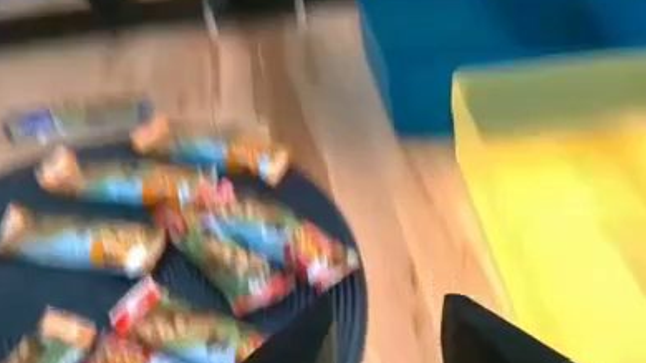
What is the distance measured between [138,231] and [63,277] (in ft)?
0.192

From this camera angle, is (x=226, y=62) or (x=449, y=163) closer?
(x=449, y=163)

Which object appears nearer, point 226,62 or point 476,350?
point 476,350

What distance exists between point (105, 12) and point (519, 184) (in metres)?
0.536

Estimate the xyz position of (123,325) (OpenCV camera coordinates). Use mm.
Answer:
(-121, 88, 320)

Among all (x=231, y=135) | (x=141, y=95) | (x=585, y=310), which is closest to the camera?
(x=585, y=310)

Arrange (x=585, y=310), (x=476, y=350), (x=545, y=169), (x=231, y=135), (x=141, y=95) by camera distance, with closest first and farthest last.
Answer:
(x=476, y=350) < (x=585, y=310) < (x=545, y=169) < (x=231, y=135) < (x=141, y=95)

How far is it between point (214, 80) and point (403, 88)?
224 mm

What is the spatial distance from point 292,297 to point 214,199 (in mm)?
103

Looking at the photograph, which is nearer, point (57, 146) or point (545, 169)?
point (545, 169)

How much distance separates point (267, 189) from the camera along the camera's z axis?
0.422 meters

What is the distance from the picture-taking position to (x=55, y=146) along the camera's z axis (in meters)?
0.494

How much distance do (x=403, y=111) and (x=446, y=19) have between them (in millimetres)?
177

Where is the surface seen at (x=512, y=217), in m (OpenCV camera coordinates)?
(0.137, 0.027, 0.382)

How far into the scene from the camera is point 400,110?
444 millimetres

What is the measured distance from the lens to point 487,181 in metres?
0.359

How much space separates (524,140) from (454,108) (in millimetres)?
76

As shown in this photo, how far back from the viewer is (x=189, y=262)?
1.212 feet

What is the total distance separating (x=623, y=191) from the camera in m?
0.394

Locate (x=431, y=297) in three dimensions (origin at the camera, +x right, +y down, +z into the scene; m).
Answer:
(0.070, 0.075, 0.338)

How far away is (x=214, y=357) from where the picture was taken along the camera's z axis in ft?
0.955

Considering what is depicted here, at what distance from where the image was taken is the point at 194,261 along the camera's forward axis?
35.8 cm

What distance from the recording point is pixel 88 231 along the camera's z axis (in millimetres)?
384
